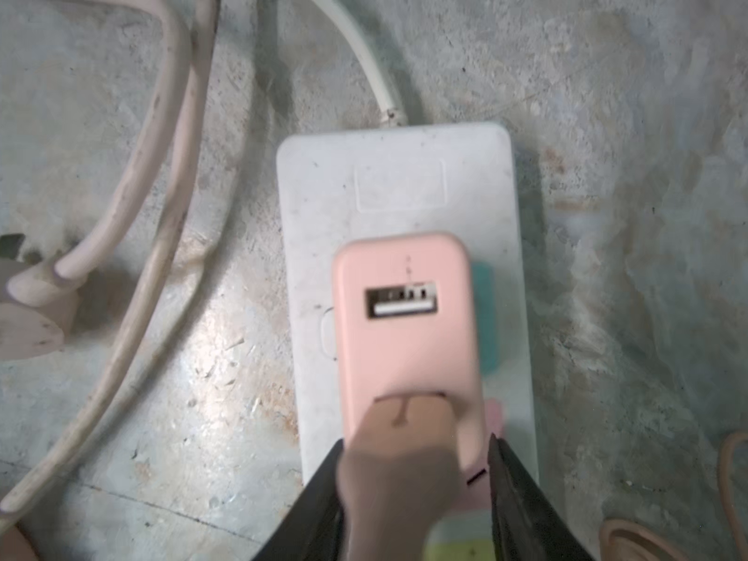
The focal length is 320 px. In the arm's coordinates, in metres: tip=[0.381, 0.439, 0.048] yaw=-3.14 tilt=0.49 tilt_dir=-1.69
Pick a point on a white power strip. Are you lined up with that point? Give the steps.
White power strip: pixel (394, 165)
Spot straight below the gripper: (409, 406)
Gap right in the image ≈ -0.006 m
Gap up in the image ≈ 0.084 m
Image right, in the arm's axes = (cos(yaw), sin(yaw)) = (cos(-3.14), sin(-3.14)) = (-1.000, -0.002)
Image up, in the arm's axes = (-sin(yaw), cos(yaw)) = (0.002, -1.000)
Move = gap right × image right + gap up × image up = -0.006 × (-1.000, -0.002) + 0.084 × (0.002, -1.000) = (0.006, -0.084) m
Goal = tip + move = (0.381, 0.439) + (0.006, -0.084) = (0.387, 0.355) m
Length of the move = √(0.006² + (-0.084)²) = 0.084 m
Lined up (within 0.02 m)? 0.084 ≥ 0.02, so no
